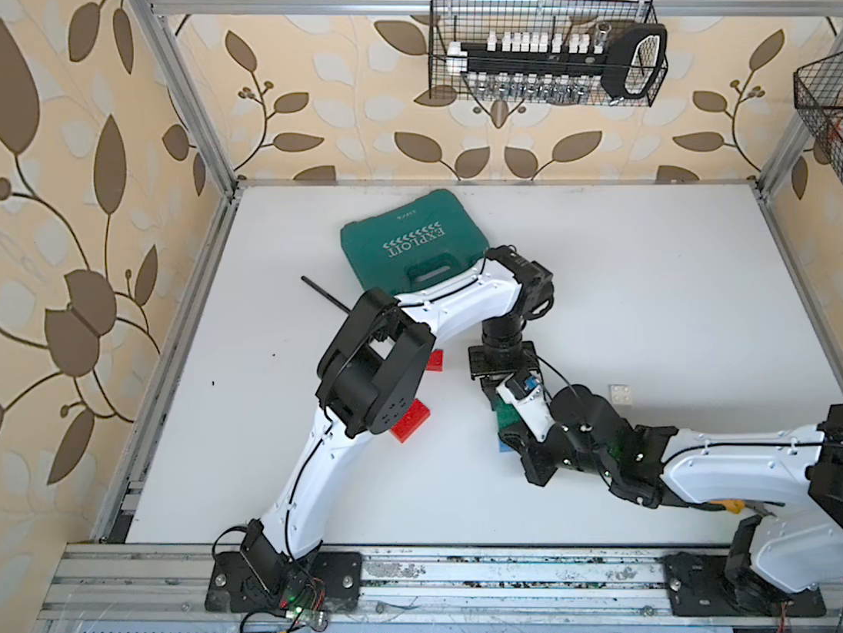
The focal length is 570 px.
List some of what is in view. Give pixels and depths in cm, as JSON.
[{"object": "black allen key", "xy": [317, 288], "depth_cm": 106.0}]
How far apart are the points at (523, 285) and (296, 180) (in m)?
0.734
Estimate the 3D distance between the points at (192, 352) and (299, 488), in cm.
47.6
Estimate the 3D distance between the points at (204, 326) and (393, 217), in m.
0.398
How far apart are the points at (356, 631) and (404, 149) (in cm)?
84.0
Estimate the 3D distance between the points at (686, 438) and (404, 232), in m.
0.630
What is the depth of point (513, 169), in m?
1.241
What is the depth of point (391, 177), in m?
1.259
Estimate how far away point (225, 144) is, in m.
1.198
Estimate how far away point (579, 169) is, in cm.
123.6
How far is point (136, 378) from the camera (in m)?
0.961
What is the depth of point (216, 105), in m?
1.117
